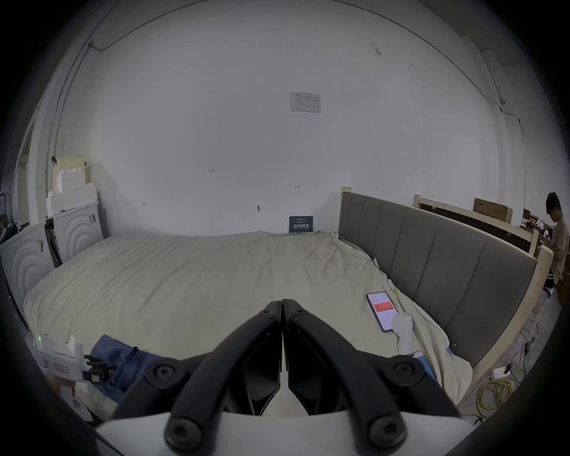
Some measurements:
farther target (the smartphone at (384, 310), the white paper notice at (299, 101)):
the white paper notice
